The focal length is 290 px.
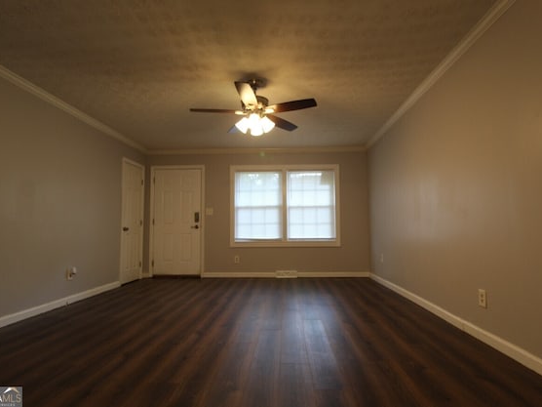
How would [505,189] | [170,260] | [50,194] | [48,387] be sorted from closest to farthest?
[48,387]
[505,189]
[50,194]
[170,260]

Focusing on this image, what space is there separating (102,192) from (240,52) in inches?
119

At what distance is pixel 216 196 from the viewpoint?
541cm

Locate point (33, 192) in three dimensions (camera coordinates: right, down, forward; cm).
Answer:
(-248, -11, 303)

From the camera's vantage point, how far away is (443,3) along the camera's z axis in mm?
1913

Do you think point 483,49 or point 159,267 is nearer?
point 483,49

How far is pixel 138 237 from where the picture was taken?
522 centimetres

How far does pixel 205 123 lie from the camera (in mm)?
4100

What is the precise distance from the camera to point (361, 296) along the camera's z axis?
3742 millimetres

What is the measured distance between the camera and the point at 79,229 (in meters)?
3.71

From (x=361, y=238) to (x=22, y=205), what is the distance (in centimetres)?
478

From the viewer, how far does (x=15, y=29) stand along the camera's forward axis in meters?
2.19

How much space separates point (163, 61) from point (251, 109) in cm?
90

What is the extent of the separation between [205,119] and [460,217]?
10.5 ft

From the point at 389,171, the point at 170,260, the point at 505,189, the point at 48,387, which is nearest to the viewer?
the point at 48,387

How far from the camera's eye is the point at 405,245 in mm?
3637

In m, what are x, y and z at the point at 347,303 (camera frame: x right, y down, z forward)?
(0.91, 1.18, 3.41)

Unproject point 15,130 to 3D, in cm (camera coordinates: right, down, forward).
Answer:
(-251, -72, 285)

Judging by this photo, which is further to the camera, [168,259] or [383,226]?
[168,259]

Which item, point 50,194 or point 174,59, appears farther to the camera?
point 50,194

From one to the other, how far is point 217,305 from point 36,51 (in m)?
2.98

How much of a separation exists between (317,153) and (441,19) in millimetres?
3374

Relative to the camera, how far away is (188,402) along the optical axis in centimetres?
149
